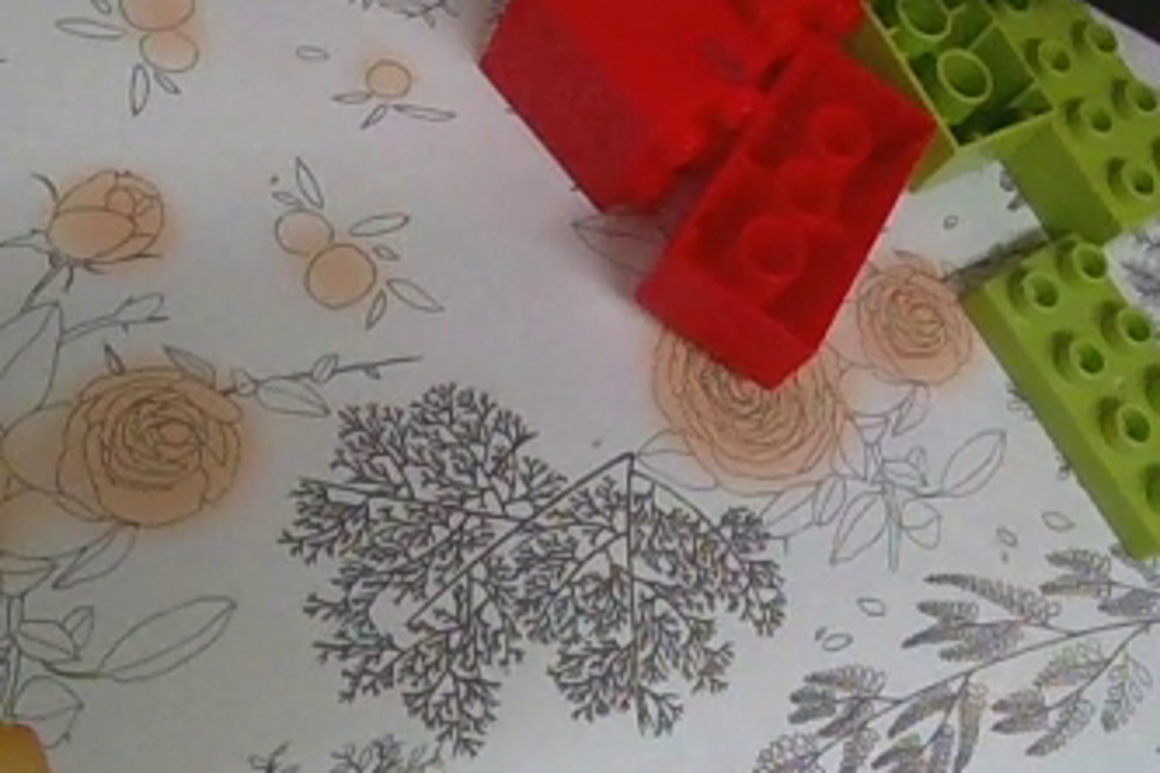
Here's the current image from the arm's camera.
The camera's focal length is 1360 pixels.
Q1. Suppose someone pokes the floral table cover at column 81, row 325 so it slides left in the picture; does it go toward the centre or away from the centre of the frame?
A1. away from the centre

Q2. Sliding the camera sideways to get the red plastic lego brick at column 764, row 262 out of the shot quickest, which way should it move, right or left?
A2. left

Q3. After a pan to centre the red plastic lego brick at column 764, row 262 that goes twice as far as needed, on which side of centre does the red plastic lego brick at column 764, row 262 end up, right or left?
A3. left

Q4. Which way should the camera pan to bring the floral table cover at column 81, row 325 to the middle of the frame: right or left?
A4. left

